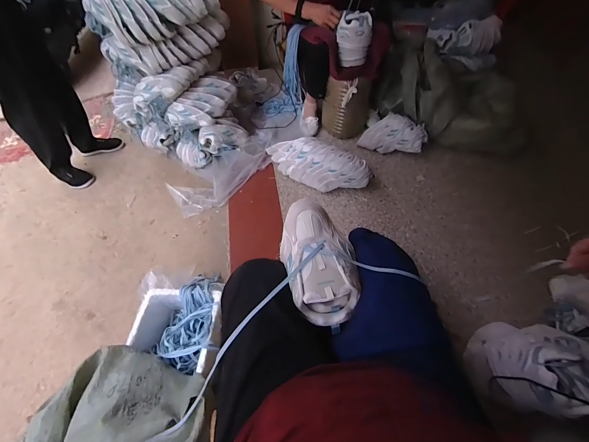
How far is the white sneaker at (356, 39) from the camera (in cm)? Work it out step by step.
Opposite edges: (354, 11), (354, 66)
Real span across the line of sight: about 21.3 cm
Span in pixels = 66 - 11 = 55 px
Focal length: about 280 px
Distance from the camera = focal length * real span / span in pixels = 280 * 21.3 / 55 = 108.4 cm
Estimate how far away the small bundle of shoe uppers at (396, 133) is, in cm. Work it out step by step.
Opposite edges: (363, 132), (421, 150)
Real span across the line of sight: about 27.8 cm
Span in pixels = sqrt((421 - 363)^2 + (150 - 132)^2) = 61 px
Distance from the camera = focal length * real span / span in pixels = 280 * 27.8 / 61 = 127.6 cm
